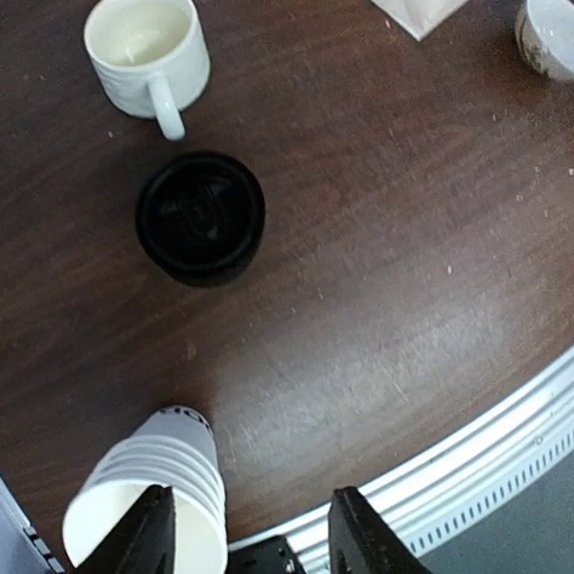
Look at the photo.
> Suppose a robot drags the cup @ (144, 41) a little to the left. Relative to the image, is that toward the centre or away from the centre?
Away from the centre
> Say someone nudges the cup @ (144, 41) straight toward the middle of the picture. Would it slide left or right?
Right
